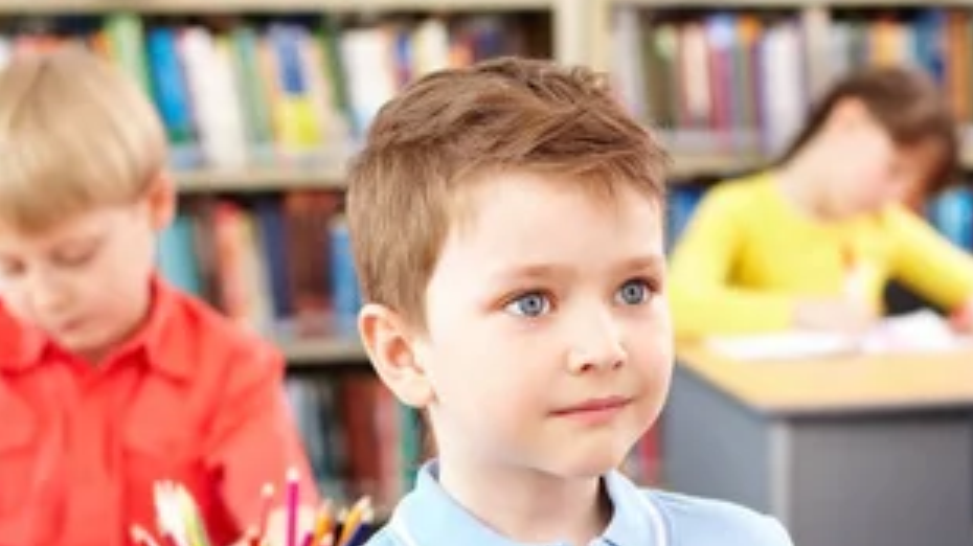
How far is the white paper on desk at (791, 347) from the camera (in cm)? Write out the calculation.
Endpoints: (706, 349), (859, 341)
Real size ≈ 25.9 cm
Apparent size = √((859 − 706)² + (349 − 341)²) = 153 px
Focal length ≈ 2280 px
Distance from the camera = focal length × real size ÷ apparent size = 2280 × 25.9 ÷ 153 = 386.0 cm
